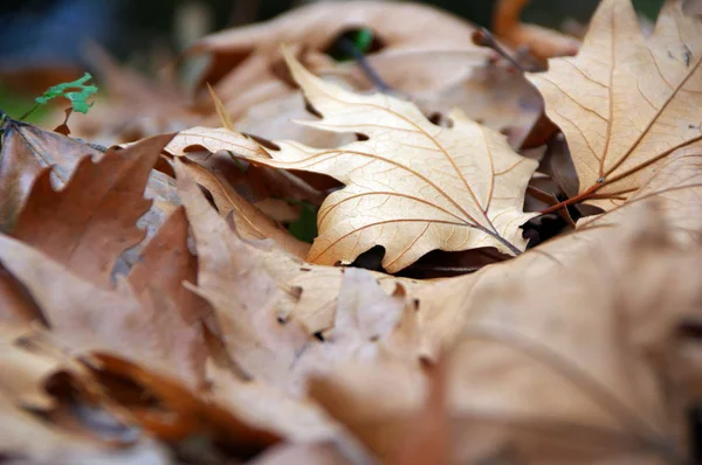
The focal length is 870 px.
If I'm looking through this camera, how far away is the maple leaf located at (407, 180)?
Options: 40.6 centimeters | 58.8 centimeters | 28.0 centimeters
40.6 centimeters

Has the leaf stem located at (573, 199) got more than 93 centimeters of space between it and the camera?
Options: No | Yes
No

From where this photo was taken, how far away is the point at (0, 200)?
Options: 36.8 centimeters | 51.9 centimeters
36.8 centimeters

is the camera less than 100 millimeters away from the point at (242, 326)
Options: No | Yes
No

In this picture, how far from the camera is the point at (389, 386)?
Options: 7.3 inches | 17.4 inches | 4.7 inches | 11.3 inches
11.3 inches

